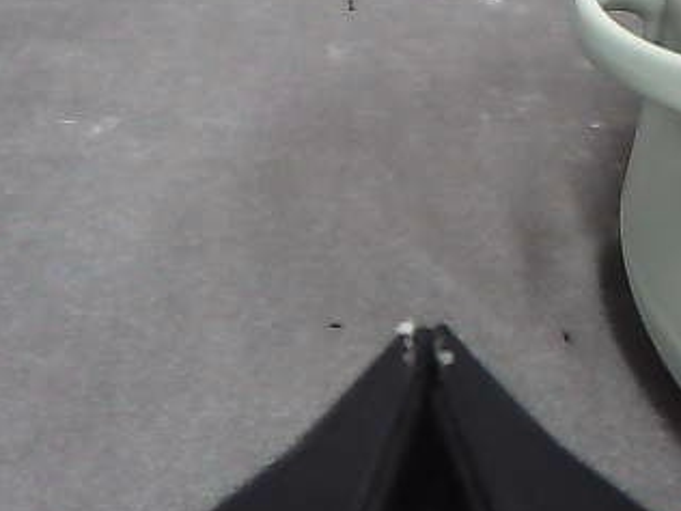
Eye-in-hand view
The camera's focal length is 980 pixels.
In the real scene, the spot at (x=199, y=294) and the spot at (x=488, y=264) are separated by 9.6 centimeters, point to point.
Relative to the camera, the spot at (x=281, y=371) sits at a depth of 29.5 centimeters.
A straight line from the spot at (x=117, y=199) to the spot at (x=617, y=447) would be 19.7 centimeters long.
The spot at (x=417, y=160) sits 38.5 centimeters from the camera.
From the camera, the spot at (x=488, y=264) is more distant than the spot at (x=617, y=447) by 6.3 centimeters.
